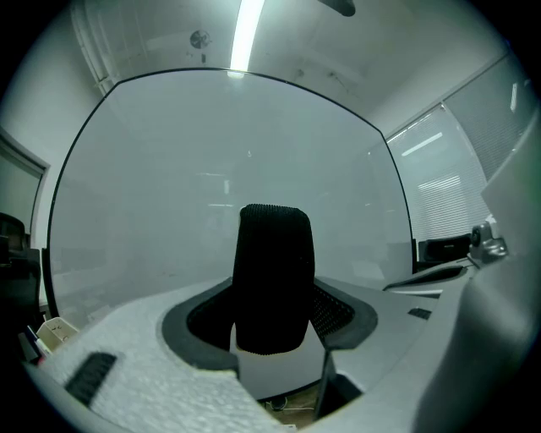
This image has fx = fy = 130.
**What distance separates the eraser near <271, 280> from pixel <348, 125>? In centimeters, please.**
52.1 cm.

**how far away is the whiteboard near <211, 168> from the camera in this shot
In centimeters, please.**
18.3 cm.

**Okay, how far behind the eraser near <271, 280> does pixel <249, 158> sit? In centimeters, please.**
11.8 cm.

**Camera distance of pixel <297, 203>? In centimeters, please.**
21.9 cm.

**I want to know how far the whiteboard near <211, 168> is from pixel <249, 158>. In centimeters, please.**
6.6 cm.

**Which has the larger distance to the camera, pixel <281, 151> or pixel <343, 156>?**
Pixel <343, 156>.

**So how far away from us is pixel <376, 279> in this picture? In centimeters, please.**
25.4 cm.

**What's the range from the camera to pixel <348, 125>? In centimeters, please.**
34.9 cm.

